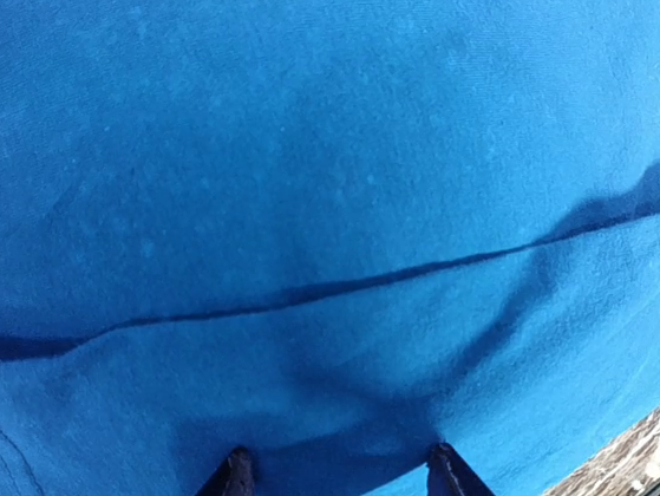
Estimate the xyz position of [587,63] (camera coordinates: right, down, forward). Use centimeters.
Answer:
(7.5, -5.4, 9.3)

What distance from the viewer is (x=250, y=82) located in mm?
77

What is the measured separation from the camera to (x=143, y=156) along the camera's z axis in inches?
2.94

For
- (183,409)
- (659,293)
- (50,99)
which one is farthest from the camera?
(659,293)

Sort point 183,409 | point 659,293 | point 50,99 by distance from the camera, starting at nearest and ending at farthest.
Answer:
1. point 50,99
2. point 183,409
3. point 659,293

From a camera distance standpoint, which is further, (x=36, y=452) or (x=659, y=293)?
(x=659, y=293)

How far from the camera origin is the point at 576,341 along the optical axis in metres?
0.11

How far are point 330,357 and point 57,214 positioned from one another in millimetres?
70

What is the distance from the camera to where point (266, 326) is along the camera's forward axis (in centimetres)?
8.9

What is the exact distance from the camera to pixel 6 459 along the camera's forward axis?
0.259 ft

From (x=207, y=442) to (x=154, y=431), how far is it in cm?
1.4

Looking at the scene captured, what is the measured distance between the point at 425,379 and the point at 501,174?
5.6cm

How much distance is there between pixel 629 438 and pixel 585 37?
0.19m

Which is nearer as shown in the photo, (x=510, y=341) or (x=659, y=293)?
(x=510, y=341)

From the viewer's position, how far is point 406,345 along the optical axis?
0.10 metres

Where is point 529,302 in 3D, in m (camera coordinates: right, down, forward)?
(0.055, 0.015, 0.102)

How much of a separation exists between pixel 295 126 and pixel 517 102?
5.6 cm

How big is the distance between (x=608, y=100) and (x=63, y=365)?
0.17m

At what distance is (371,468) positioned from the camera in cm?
10.2

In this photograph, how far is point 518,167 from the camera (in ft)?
0.31

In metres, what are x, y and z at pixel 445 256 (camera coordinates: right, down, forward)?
(0.028, 0.002, 0.096)

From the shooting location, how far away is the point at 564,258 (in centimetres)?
10.3
